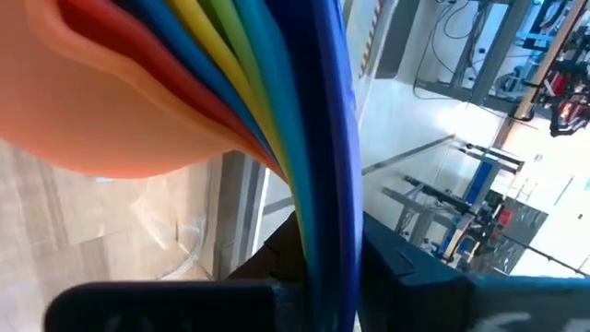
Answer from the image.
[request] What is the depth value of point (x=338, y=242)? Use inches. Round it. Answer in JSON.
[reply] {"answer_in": 3}
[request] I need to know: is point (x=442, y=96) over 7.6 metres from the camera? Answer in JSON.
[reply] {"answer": false}
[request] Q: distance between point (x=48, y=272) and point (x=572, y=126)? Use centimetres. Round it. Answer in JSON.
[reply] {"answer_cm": 359}
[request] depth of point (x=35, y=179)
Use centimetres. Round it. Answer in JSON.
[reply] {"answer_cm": 12}
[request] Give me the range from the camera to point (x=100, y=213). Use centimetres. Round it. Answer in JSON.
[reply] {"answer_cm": 15}
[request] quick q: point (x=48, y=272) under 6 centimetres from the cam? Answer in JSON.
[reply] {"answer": false}
